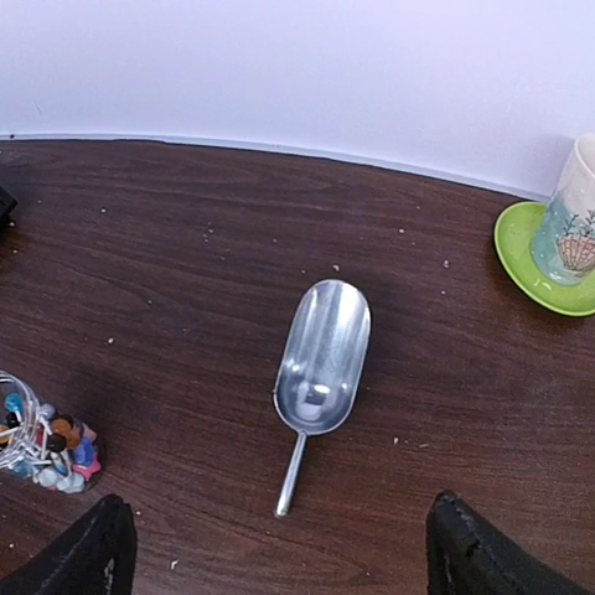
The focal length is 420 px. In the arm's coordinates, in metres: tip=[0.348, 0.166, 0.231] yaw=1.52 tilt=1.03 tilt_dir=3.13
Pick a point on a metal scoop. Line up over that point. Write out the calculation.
Metal scoop: pixel (321, 365)
Where the gripper would land: (295, 542)
Offset right in the image ≈ 0.023 m
Offset up in the image ≈ 0.121 m
Image right, in the arm's axes = (cos(yaw), sin(yaw)) = (cos(1.52), sin(1.52)) = (0.051, 0.999)
Image up, in the arm's axes = (-sin(yaw), cos(yaw)) = (-0.999, 0.051)
Move = offset right × image right + offset up × image up = 0.023 × (0.051, 0.999) + 0.121 × (-0.999, 0.051) = (-0.120, 0.029) m
Goal = tip + move = (0.348, 0.166) + (-0.120, 0.029) = (0.228, 0.195) m
Distance to move = √((-0.120)² + 0.029²) = 0.123 m
Already lined up (within 0.02 m)? 0.123 ≥ 0.02, so no
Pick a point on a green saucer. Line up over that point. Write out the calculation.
Green saucer: pixel (585, 298)
Where the gripper would land: (295, 542)
Offset right in the image ≈ 0.311 m
Offset up in the image ≈ 0.190 m
Image right, in the arm's axes = (cos(yaw), sin(yaw)) = (cos(1.52), sin(1.52)) = (0.051, 0.999)
Image up, in the arm's axes = (-sin(yaw), cos(yaw)) = (-0.999, 0.051)
Move = offset right × image right + offset up × image up = 0.311 × (0.051, 0.999) + 0.190 × (-0.999, 0.051) = (-0.174, 0.320) m
Goal = tip + move = (0.348, 0.166) + (-0.174, 0.320) = (0.174, 0.486) m
Distance to move = √((-0.174)² + 0.320²) = 0.364 m
Already lined up (within 0.02 m)? 0.364 ≥ 0.02, so no
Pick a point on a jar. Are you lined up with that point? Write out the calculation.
Jar: pixel (10, 433)
Where the gripper would land: (295, 542)
Offset right in the image ≈ -0.192 m
Offset up in the image ≈ 0.054 m
Image right, in the arm's axes = (cos(yaw), sin(yaw)) = (cos(1.52), sin(1.52)) = (0.051, 0.999)
Image up, in the arm's axes = (-sin(yaw), cos(yaw)) = (-0.999, 0.051)
Move = offset right × image right + offset up × image up = -0.192 × (0.051, 0.999) + 0.054 × (-0.999, 0.051) = (-0.064, -0.189) m
Goal = tip + move = (0.348, 0.166) + (-0.064, -0.189) = (0.284, -0.023) m
Distance to move = √((-0.064)² + (-0.189)²) = 0.200 m
Lined up (within 0.02 m)? 0.200 ≥ 0.02, so no
